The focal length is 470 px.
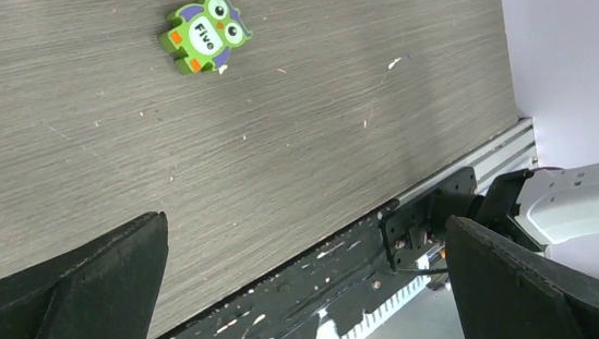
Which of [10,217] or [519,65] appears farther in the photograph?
[519,65]

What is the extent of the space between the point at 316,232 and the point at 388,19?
26.4 centimetres

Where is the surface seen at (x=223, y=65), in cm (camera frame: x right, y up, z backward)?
(-6.6, 9.0, -41.2)

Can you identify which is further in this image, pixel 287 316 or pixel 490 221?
pixel 490 221

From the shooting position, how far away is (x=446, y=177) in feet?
2.08

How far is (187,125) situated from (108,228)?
0.332 feet

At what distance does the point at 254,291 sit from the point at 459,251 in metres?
0.33

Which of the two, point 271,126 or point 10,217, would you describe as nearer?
point 10,217

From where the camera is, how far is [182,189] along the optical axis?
391mm

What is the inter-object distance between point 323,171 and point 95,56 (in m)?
0.24

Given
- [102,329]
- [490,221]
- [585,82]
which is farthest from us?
[585,82]

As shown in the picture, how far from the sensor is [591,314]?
7.0cm

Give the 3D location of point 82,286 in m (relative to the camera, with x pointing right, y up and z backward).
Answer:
(-0.044, -0.023, -0.096)

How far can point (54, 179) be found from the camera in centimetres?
33.0

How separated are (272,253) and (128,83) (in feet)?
0.66

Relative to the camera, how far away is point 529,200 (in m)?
0.47

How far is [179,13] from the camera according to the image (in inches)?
14.36

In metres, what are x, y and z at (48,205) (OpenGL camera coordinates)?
(-0.173, -0.025, -0.329)

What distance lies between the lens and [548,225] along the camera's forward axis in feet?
1.50

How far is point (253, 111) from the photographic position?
43.3 cm

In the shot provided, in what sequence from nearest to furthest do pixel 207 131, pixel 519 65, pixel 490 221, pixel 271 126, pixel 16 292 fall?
1. pixel 16 292
2. pixel 207 131
3. pixel 271 126
4. pixel 490 221
5. pixel 519 65

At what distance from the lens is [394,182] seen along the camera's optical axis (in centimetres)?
56.4

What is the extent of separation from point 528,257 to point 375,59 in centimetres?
45.9
